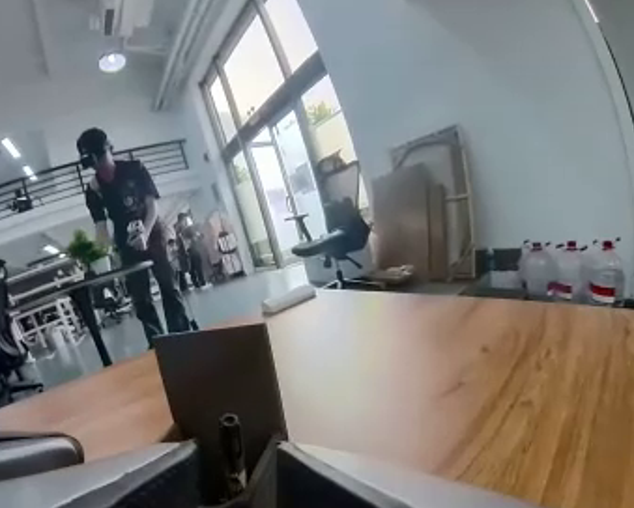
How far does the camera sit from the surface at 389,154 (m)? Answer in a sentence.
From the viewpoint of this photo, the surface at 389,154 is 2.776 metres away.
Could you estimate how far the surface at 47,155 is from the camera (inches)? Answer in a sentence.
The surface at 47,155 sits 161.4 inches from the camera.
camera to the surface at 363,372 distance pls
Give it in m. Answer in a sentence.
The surface at 363,372 sits 0.373 metres from the camera.
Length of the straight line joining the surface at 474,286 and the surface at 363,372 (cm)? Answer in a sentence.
A string stretched from the surface at 474,286 to the surface at 363,372 would measure 205.7 centimetres.
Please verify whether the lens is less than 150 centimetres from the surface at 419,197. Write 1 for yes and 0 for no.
0
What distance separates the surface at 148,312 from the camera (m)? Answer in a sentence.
The z-distance from the camera to the surface at 148,312 is 1.744 metres.
